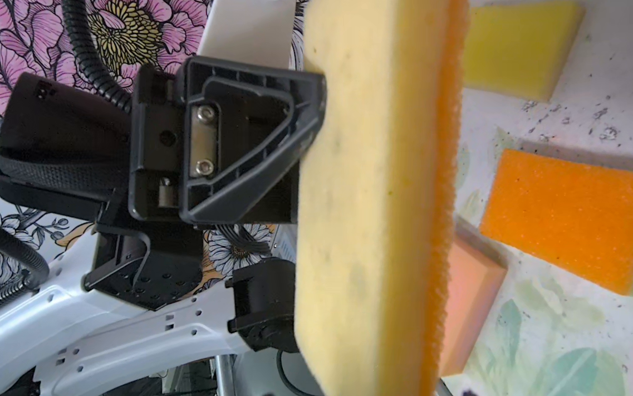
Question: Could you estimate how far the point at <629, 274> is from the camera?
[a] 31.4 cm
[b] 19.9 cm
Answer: b

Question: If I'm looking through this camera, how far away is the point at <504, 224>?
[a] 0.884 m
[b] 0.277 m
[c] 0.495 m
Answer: b

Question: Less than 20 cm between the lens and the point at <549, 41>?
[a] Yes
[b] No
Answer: b

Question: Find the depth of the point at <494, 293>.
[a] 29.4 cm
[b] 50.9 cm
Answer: a

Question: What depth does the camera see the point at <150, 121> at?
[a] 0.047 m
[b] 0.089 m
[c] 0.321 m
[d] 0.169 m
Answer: d

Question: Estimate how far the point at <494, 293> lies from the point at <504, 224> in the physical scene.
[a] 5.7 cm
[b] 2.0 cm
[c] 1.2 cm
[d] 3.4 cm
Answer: a

